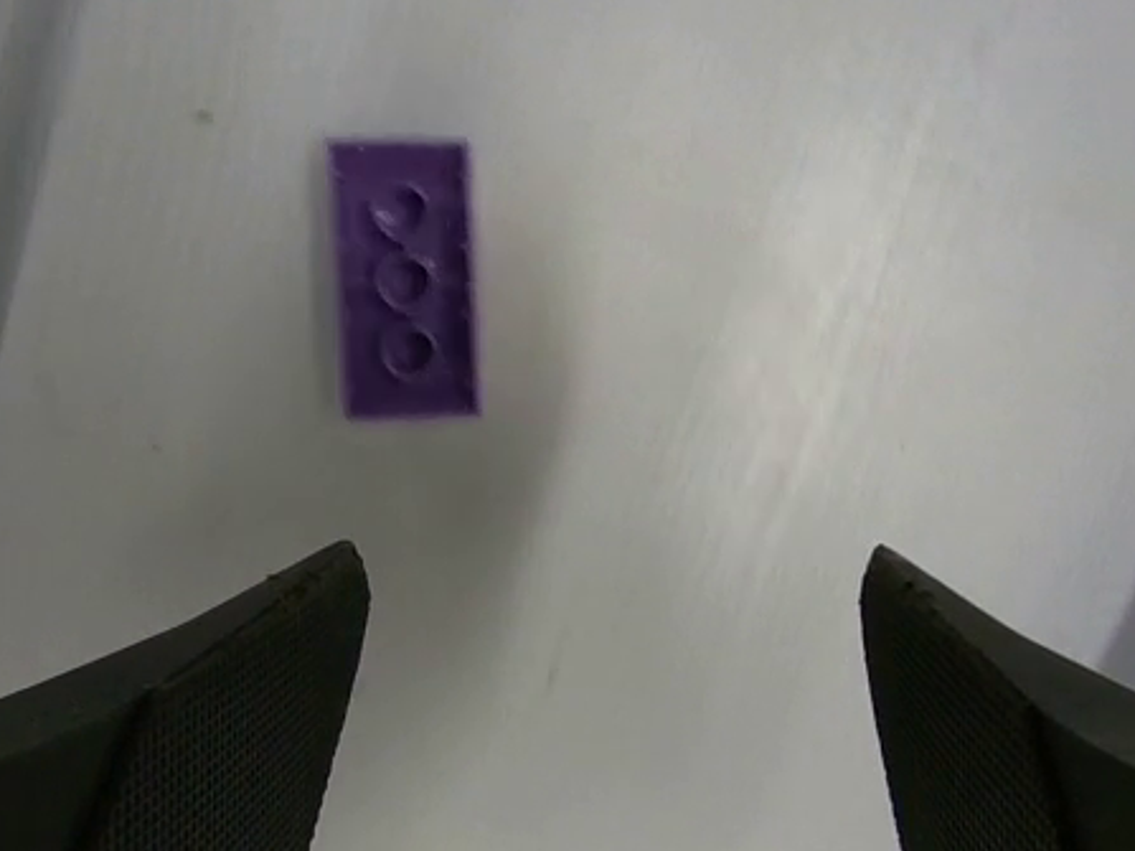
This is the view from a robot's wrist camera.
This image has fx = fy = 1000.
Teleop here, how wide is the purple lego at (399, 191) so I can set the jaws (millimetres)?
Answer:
Looks like 30 mm.
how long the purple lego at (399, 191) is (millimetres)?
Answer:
Roughly 62 mm at its longest.
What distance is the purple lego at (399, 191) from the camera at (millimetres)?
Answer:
It's roughly 227 mm from the lens.
